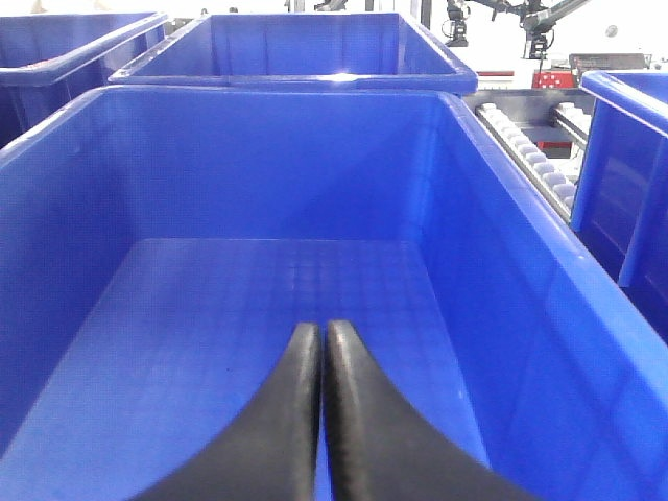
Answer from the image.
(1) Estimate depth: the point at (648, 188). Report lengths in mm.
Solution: 420 millimetres
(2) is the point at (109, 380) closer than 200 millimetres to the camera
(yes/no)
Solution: no
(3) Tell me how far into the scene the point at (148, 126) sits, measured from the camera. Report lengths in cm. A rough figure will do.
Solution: 48 centimetres
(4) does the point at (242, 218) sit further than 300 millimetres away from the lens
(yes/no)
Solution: yes
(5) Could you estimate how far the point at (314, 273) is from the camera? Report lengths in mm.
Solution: 490 millimetres
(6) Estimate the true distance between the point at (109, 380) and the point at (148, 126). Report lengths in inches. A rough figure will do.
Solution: 9 inches
